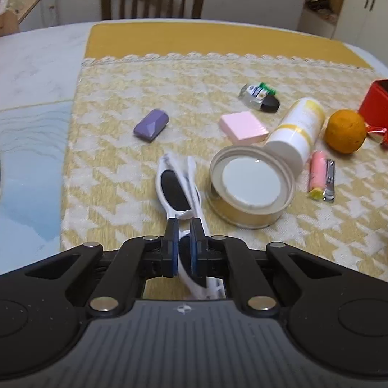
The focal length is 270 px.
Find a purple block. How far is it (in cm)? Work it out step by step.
Location: (151, 124)
Edge pixels: (143, 117), (159, 133)
Apparent span = √((159 − 143)² + (133 − 117)²) = 23 px
Real span ≈ 2.4 cm
Distance from the camera = focal length × real span ÷ apparent span = 270 × 2.4 ÷ 23 = 28.2 cm
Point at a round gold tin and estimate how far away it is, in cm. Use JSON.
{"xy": [252, 190], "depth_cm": 21.7}
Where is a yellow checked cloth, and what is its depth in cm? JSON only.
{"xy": [150, 93], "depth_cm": 33.4}
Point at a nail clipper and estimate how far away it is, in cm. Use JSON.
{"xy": [330, 180], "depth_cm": 25.3}
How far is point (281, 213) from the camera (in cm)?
21.2
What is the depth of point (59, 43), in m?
0.44
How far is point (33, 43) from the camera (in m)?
0.44
